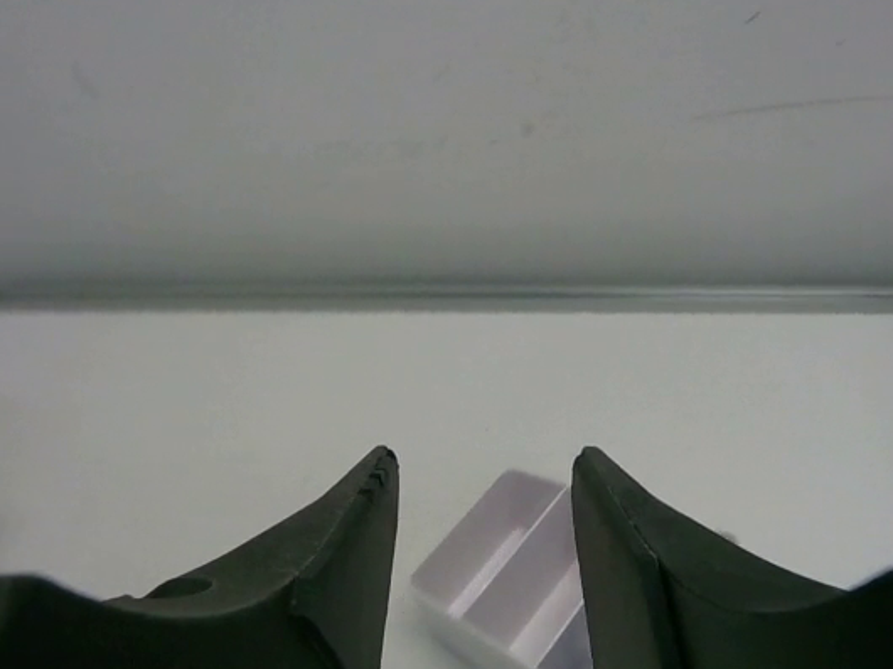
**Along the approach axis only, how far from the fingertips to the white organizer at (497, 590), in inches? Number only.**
2.3

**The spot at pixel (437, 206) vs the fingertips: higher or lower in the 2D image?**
higher

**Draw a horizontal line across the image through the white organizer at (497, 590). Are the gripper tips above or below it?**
above

